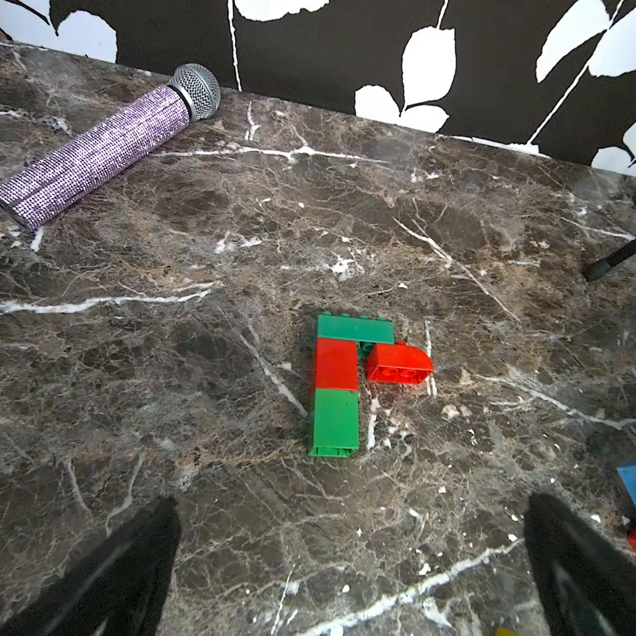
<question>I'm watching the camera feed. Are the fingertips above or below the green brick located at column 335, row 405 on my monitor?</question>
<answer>Below.</answer>
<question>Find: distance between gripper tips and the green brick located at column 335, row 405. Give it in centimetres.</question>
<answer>16.0 centimetres.</answer>
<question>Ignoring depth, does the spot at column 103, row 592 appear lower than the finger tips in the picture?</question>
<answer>Yes.</answer>
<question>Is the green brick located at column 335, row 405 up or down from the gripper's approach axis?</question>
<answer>Down.</answer>
